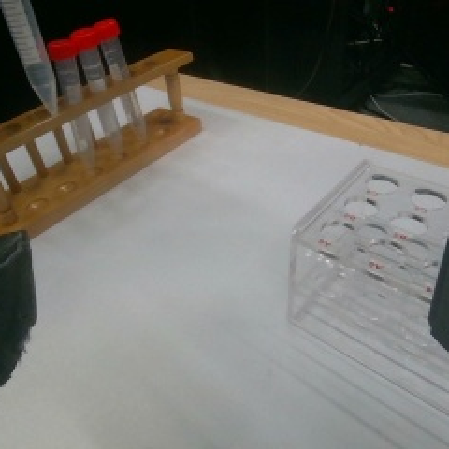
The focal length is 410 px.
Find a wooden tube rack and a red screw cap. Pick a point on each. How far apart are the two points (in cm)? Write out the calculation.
Wooden tube rack: pixel (28, 206), depth ~ 35.4 cm
Red screw cap: pixel (62, 51), depth ~ 30.9 cm
Gap in the image plane ~ 12.4 cm
Depth gap = 35.4 - 30.9 = 4.5 cm
Distance = sqrt(gap in the image plane**2 + depth gap**2) = sqrt(12.4**2 + 4.5**2) = 13.2 cm
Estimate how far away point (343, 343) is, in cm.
22.8
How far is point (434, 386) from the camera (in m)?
0.20
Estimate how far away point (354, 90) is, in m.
1.67
